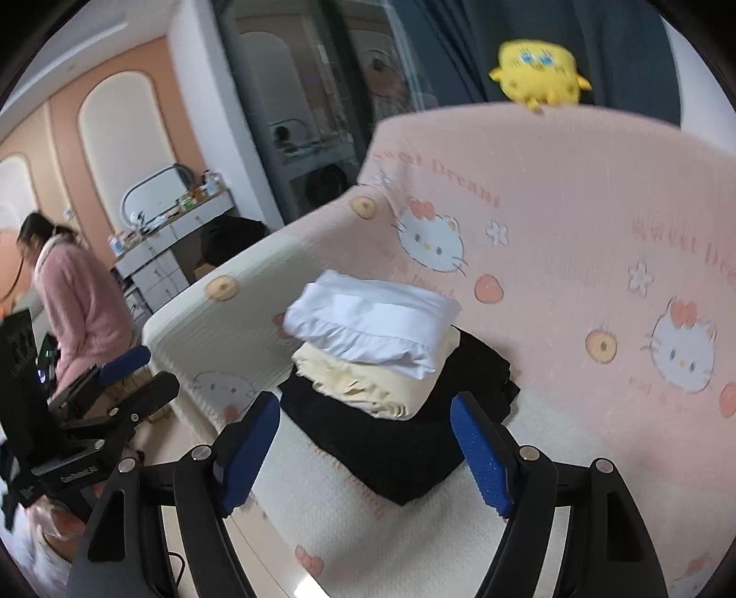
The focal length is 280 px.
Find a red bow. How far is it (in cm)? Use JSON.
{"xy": [420, 208], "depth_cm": 58.1}
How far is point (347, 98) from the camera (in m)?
0.72
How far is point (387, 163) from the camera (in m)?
0.58
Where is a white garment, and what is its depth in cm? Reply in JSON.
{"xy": [392, 324], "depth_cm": 28.0}
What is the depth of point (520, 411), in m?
0.35
